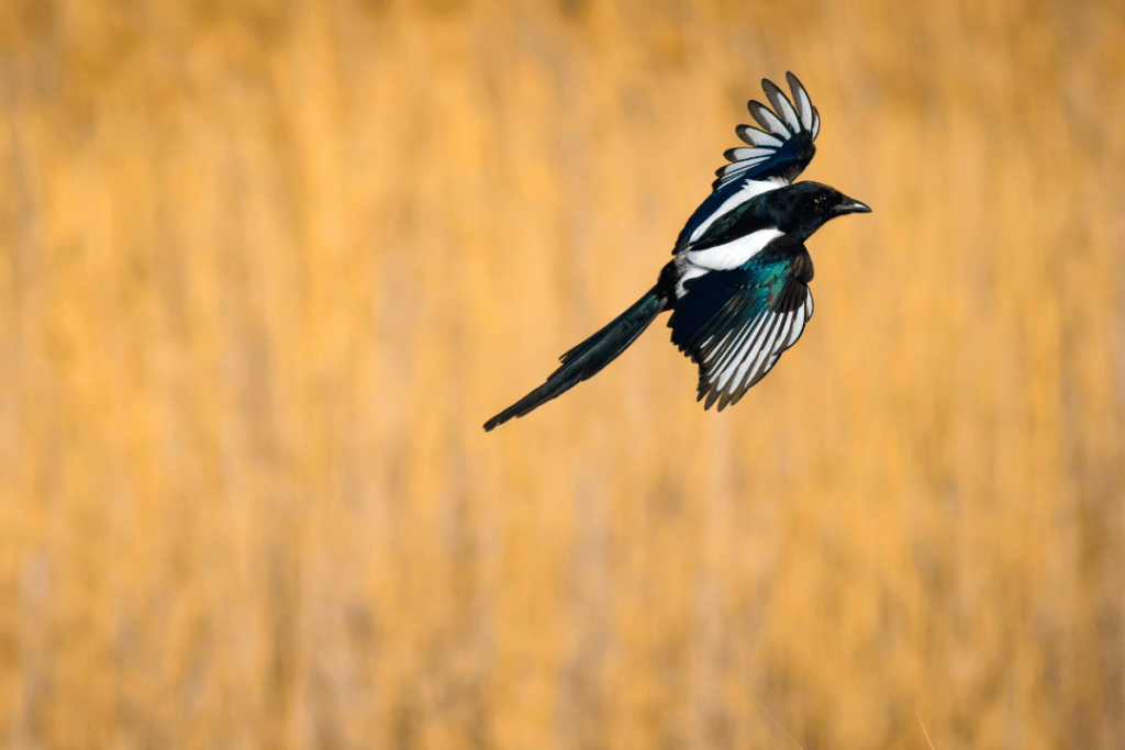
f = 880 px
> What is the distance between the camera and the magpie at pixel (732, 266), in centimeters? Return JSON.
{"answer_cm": 88.3}
